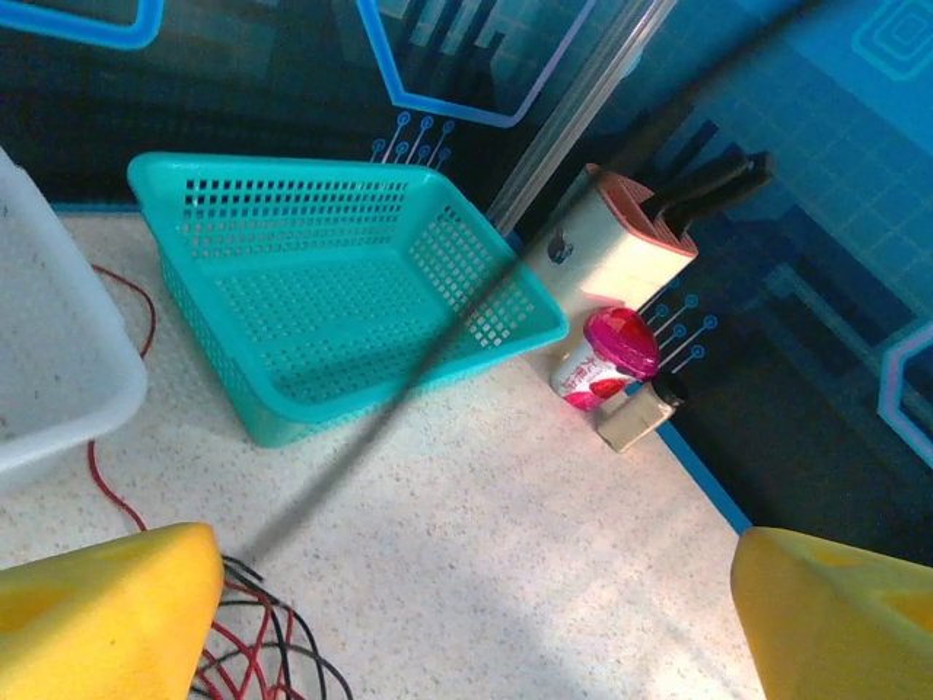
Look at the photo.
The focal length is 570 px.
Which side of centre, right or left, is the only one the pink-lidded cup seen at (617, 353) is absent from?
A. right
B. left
B
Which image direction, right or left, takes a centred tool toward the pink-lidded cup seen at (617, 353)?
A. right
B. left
A
